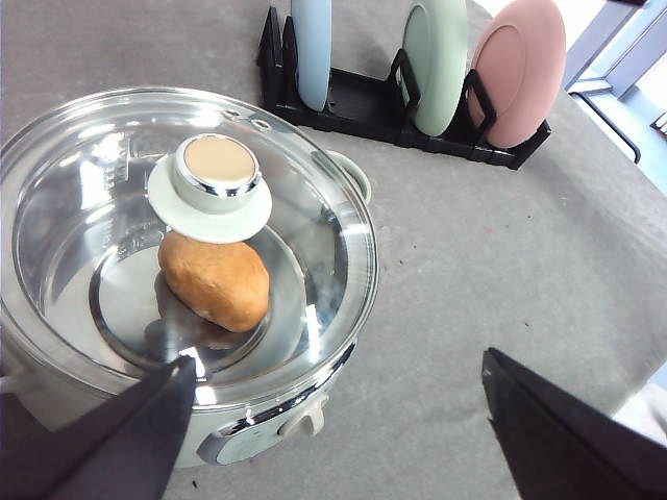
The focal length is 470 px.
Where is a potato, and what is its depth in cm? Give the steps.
Pixel: (221, 280)
Edge pixels: (165, 275), (268, 292)
Apparent size = √((268 − 165)² + (292 − 275)²) = 104 px
Real size ≈ 7.5 cm
Distance = focal length × real size / apparent size = 470 × 7.5 / 104 = 33.9 cm
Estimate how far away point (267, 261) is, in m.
0.42
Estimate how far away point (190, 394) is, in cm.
11.8
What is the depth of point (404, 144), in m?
0.67
